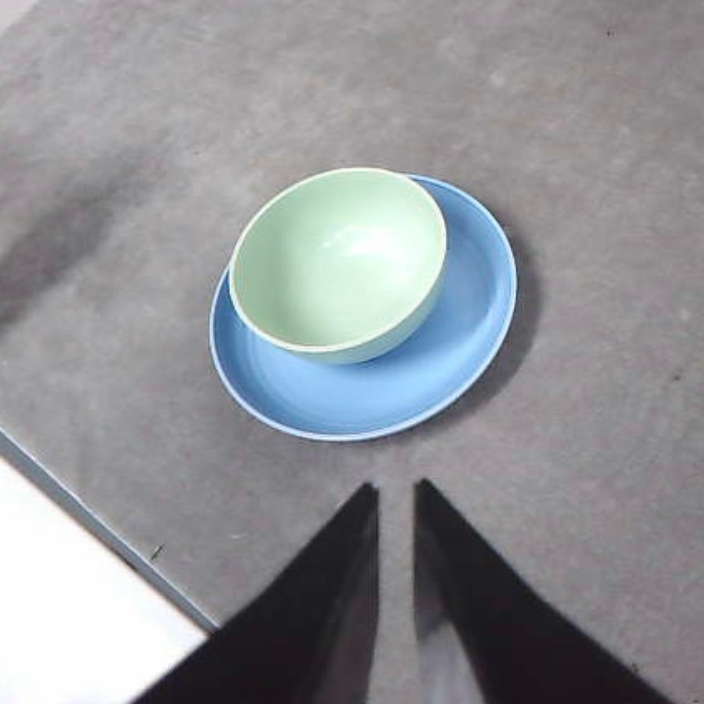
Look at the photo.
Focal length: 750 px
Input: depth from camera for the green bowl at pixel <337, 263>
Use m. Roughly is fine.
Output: Approximately 0.50 m
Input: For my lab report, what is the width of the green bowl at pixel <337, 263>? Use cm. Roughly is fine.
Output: Approximately 13 cm
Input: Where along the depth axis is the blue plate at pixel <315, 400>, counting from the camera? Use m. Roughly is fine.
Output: Approximately 0.46 m
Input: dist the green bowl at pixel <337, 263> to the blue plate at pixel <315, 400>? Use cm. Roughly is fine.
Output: Approximately 10 cm
